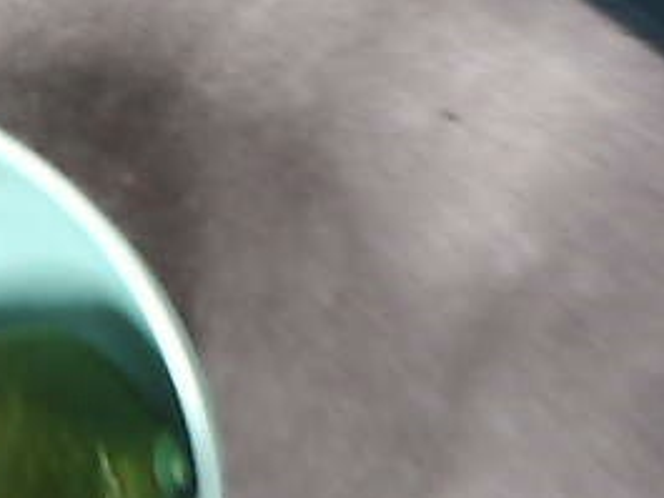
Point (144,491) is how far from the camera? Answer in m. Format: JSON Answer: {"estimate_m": 0.164}
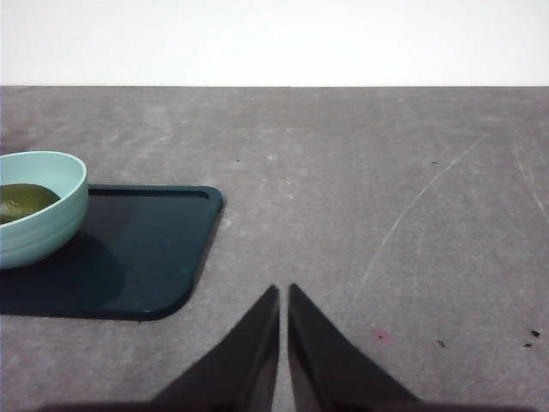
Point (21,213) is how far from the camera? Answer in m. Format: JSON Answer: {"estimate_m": 0.281}
